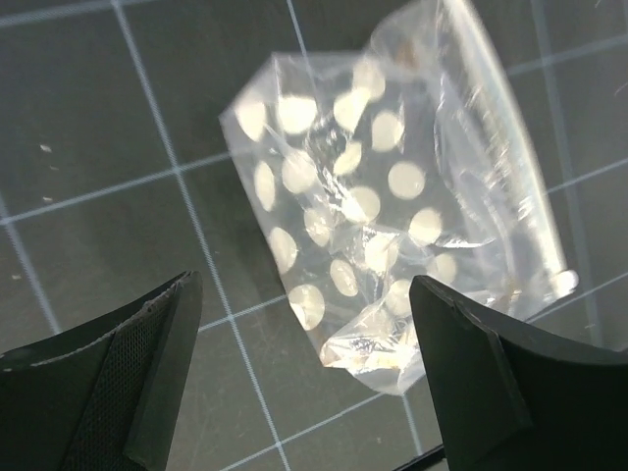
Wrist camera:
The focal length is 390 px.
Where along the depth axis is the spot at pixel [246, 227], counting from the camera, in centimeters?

around 27.0 cm

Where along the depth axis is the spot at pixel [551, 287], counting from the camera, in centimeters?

around 33.5 cm

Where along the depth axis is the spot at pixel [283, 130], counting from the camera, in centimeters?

around 27.0 cm

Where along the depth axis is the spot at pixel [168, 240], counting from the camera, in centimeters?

around 25.6 cm

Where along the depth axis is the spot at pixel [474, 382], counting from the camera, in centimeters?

around 9.4 cm

